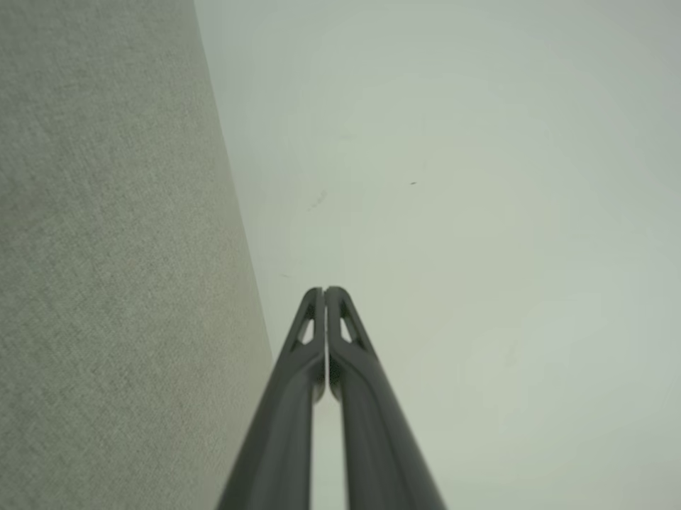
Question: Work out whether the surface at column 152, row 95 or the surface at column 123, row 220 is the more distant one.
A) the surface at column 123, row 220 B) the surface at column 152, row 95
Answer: B)

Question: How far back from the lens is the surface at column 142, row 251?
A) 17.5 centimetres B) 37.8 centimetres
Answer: A)

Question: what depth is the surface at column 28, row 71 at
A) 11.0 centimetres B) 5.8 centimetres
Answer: A)

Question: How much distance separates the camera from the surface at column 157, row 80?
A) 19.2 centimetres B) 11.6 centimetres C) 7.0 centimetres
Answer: A)

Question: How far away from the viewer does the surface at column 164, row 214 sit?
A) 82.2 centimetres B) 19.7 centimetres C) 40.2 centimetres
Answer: B)

